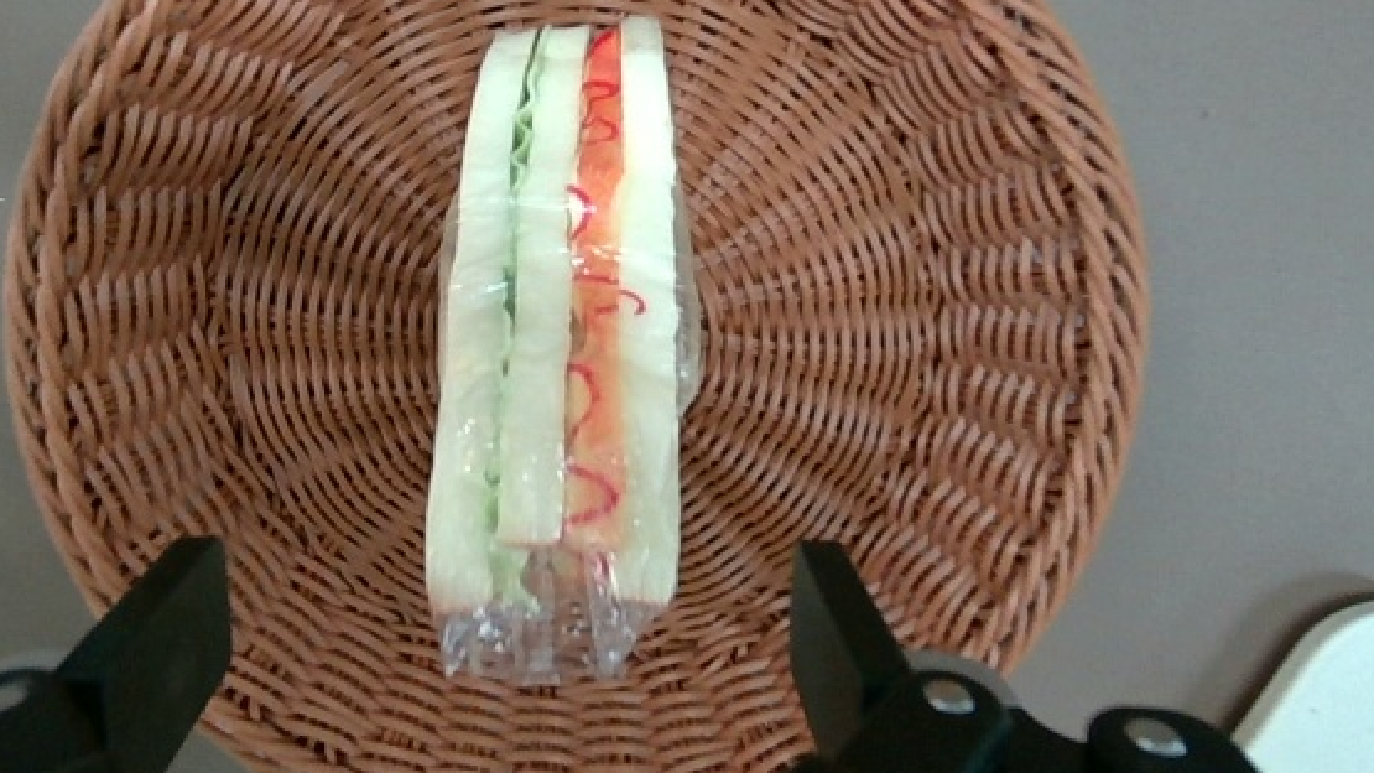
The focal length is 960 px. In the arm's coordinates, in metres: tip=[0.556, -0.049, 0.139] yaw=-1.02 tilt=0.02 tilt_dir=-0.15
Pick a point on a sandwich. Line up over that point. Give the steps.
Sandwich: pixel (558, 335)
Where the gripper would land: (521, 522)
Error right in the picture ≈ 0.007 m
Error up in the picture ≈ 0.030 m
Picture right, in the arm's axes = (cos(yaw), sin(yaw)) = (cos(-1.02), sin(-1.02)) = (0.523, -0.852)
Picture up, in the arm's axes = (-sin(yaw), cos(yaw)) = (0.852, 0.523)
Move = error right × picture right + error up × picture up = 0.007 × (0.523, -0.852) + 0.030 × (0.852, 0.523) = (0.029, 0.010) m
Goal = tip + move = (0.556, -0.049) + (0.029, 0.010) = (0.585, -0.039) m
Length of the move = √(0.029² + 0.010²) = 0.031 m
Already lined up (within 0.02 m)? 0.031 ≥ 0.02, so no
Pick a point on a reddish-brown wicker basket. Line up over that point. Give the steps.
Reddish-brown wicker basket: pixel (186, 261)
Where the gripper would land: (521, 522)
Error right in the picture ≈ -0.101 m
Error up in the picture ≈ 0.033 m
Picture right, in the arm's axes = (cos(yaw), sin(yaw)) = (cos(-1.02), sin(-1.02)) = (0.523, -0.852)
Picture up, in the arm's axes = (-sin(yaw), cos(yaw)) = (0.852, 0.523)
Move = error right × picture right + error up × picture up = -0.101 × (0.523, -0.852) + 0.033 × (0.852, 0.523) = (-0.025, 0.103) m
Goal = tip + move = (0.556, -0.049) + (-0.025, 0.103) = (0.531, 0.054) m
Length of the move = √((-0.025)² + 0.103²) = 0.106 m
Already lined up (within 0.02 m)? 0.106 ≥ 0.02, so no
